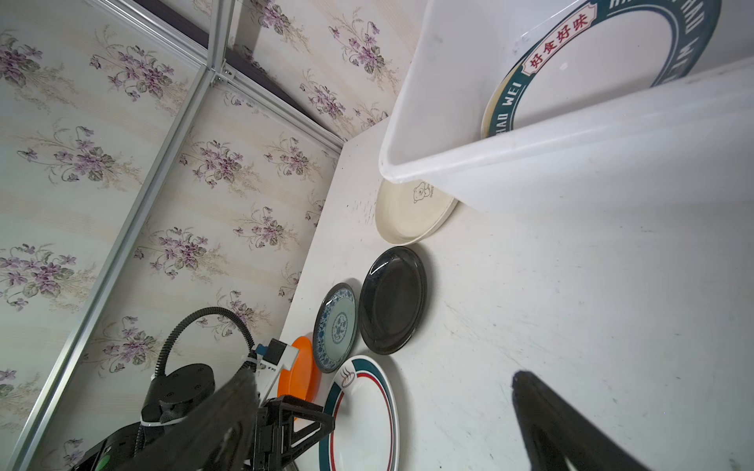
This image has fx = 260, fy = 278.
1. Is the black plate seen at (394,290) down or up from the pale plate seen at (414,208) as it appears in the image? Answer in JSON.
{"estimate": "down"}
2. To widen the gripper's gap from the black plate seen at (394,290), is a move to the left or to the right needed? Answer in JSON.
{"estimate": "left"}
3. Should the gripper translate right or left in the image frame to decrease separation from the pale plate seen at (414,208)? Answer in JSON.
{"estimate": "right"}
